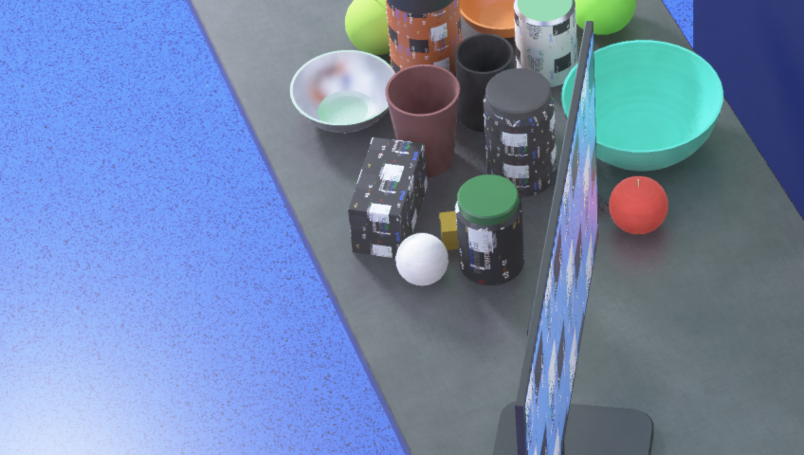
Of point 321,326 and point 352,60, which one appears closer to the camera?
point 352,60

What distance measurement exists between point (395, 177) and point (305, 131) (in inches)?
8.17

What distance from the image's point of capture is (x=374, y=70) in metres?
3.87

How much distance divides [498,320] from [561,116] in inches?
13.31

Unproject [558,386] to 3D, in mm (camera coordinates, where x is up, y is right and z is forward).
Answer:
(-162, 160, 3238)

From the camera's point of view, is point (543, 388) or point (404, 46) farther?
point (404, 46)

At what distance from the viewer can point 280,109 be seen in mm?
3876

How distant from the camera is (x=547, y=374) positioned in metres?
3.12

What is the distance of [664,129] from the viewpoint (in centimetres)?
380.6

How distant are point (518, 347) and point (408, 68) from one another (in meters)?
0.38

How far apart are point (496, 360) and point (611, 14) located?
533mm

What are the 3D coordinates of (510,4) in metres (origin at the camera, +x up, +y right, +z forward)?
(0.279, 0.136, 3.975)

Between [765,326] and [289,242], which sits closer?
[765,326]

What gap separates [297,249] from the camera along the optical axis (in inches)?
184.11

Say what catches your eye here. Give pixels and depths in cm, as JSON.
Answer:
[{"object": "cup", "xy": [426, 112], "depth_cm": 379.0}, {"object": "bowl", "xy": [342, 90], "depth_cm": 388.5}]

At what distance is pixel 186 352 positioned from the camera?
14.929ft

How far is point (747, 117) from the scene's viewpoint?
14.583 feet

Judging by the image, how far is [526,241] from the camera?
3.70 m
